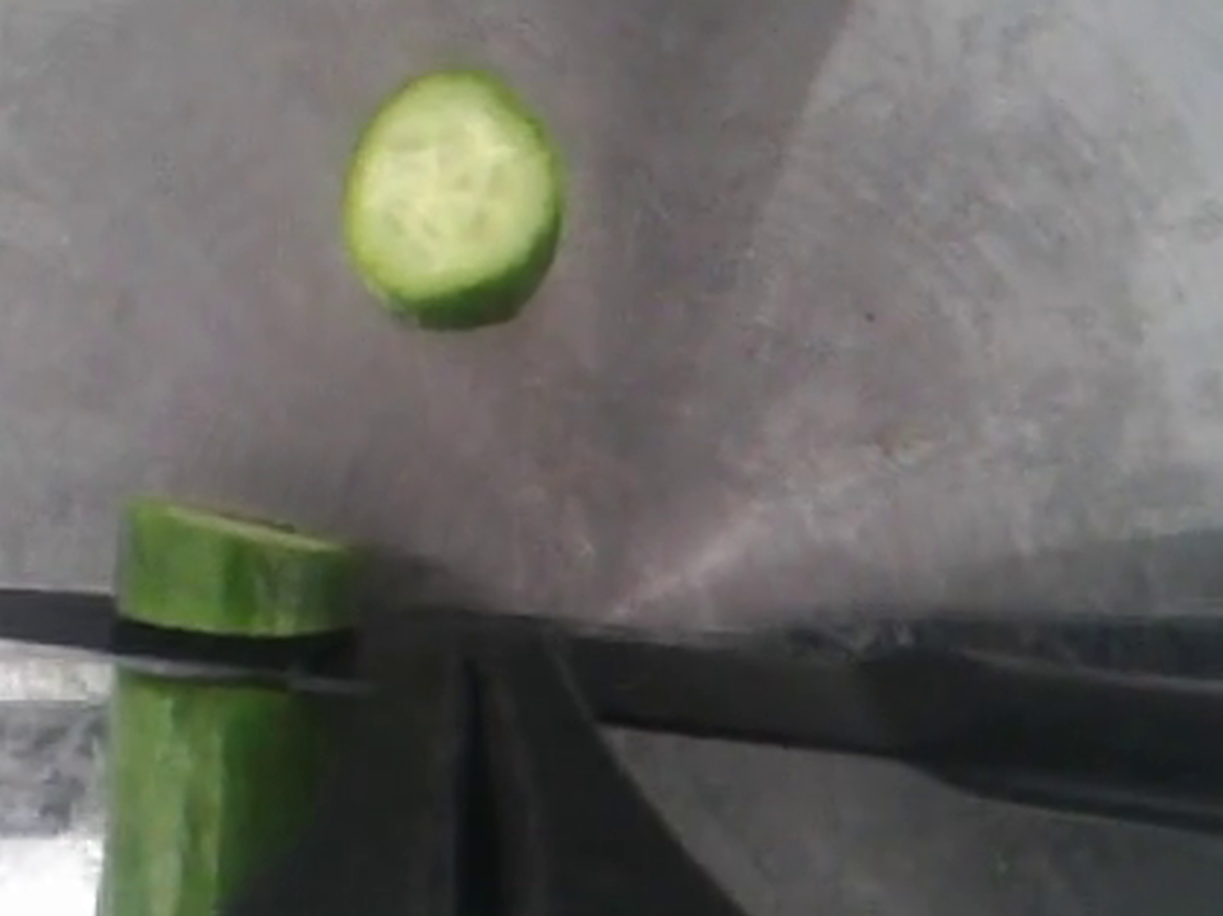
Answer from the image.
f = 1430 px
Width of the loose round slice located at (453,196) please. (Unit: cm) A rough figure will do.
2 centimeters
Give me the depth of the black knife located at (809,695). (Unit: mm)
145 millimeters
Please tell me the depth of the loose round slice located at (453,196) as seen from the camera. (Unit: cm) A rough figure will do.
14 centimeters
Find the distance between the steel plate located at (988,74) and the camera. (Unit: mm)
153 millimeters
